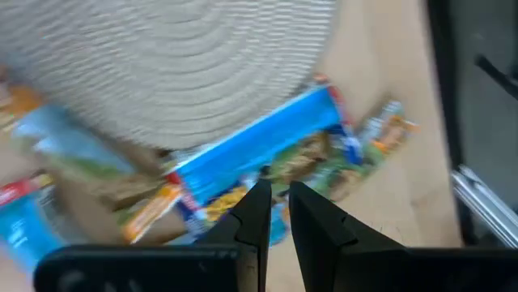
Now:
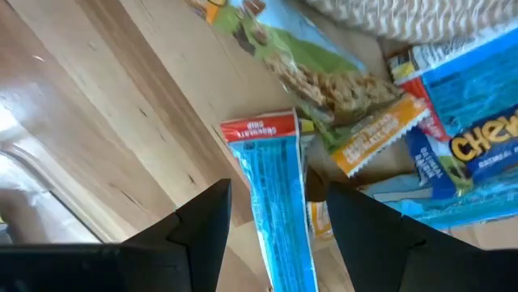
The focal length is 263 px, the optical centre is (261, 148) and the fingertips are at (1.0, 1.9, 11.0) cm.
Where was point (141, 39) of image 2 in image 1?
out of view
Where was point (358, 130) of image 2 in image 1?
[139, 209]
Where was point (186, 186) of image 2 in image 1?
out of view
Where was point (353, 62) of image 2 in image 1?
[123, 166]
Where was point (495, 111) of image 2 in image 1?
[225, 187]
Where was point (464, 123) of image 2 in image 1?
[204, 198]
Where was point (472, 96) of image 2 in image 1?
[208, 180]
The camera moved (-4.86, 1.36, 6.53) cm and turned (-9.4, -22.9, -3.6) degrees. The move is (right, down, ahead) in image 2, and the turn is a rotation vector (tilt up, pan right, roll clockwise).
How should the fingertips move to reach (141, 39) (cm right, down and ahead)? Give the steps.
In image 1: out of view, so can't triangulate
Estimated depth ≈ 12.1 cm
Right of the camera = (x - centre x) × depth / focal length = (141 - 261) × 12.1 / 263 = -5.5 cm
Down from the camera = (y - centre y) × depth / focal length = (39 - 148) × 12.1 / 263 = -5.0 cm
Offset = (right, down, depth) - fingertips = (-5.5, -5.0, 12.1) - (1.0, 1.9, 11.0) = (-6.5, -6.9, 1.1) cm
Is that point where the fingertips would close? no
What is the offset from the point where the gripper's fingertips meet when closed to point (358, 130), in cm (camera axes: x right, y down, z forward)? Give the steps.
In image 1: (139, 209)
Lens distortion: small
Corrected for the turn = (139, 209) rotated by (9.4, 22.9, 3.6) degrees = (251, 157)
Parallax in x = 251 - 358 = -107 px
Pixels from centre = 251 - 261 = -10 px
Depth = (focal length × move right - pixels from centre × move ahead) / parallax = (263 × (-4.86) - (-10) × 6.53) / (-107) = (-1278.18 - (-65.3)) / (-107) = -1212.88 / (-107) = 11.3 cm
Right of the camera = (x - centre x) × depth / focal length = (358 - 261) × 11.3 / 263 = 4.2 cm
Down from the camera = (y - centre y) × depth / focal length = (130 - 148) × 11.3 / 263 = -0.8 cm
Offset = (right, down, depth) - fingertips = (4.2, -0.8, 11.3) - (1.0, 1.9, 11.0) = (3.2, -2.7, 0.3) cm
Is that point where the fingertips would close? no
